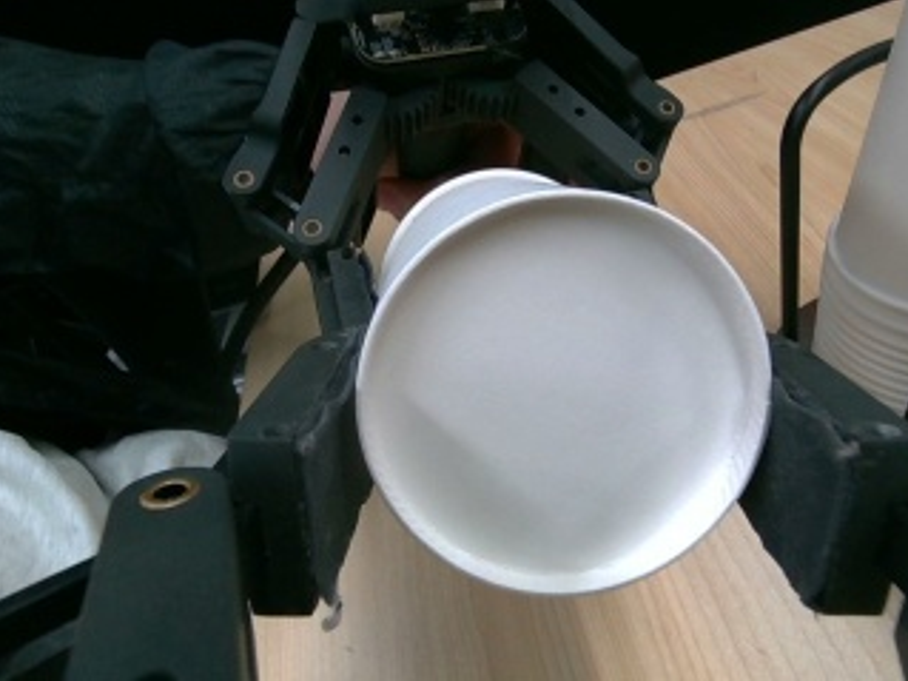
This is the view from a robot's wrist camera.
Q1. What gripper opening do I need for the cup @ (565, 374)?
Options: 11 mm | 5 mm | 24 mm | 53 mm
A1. 53 mm

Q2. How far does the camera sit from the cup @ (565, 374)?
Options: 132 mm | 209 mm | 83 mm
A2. 83 mm

